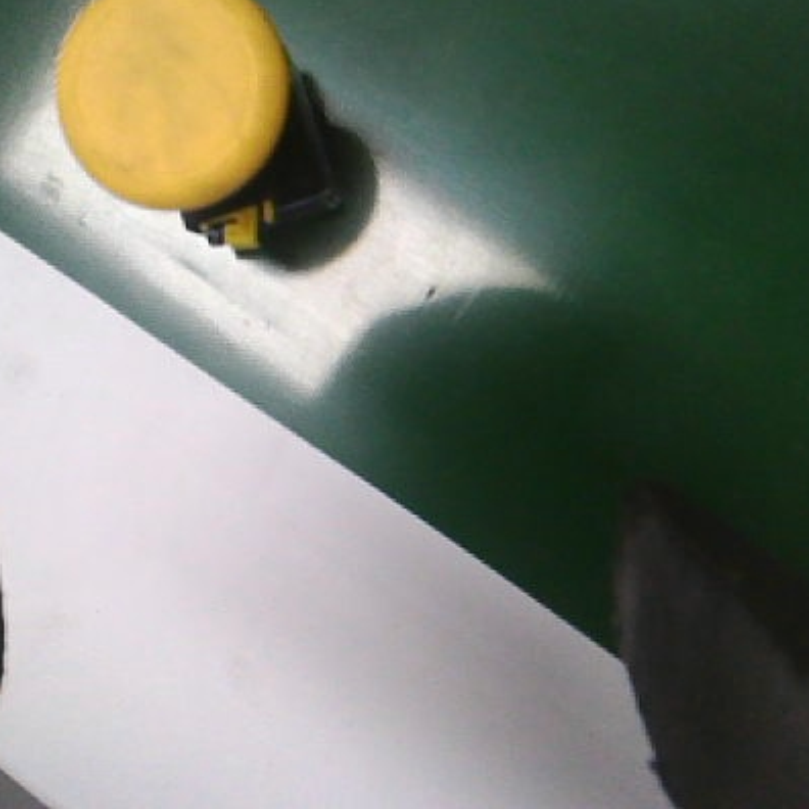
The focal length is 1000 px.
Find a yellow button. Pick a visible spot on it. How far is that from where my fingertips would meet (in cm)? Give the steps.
Where the fingertips would meet: pixel (328, 571), depth ≈ 11.7 cm
Yellow button: pixel (174, 68), depth ≈ 16.2 cm
Ahead = object depth − fingertip depth = 16.2 − 11.7 = 4.5 cm
Right of the fingertips ≈ -2.3 cm
Down from the fingertips ≈ -6.8 cm
Distance = √(ahead² + right² + down²) = √(4.5² + (-2.3)² + (-6.8)²) = 8.5 cm
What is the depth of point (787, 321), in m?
0.210
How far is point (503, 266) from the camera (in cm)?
22.1
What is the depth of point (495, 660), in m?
0.289
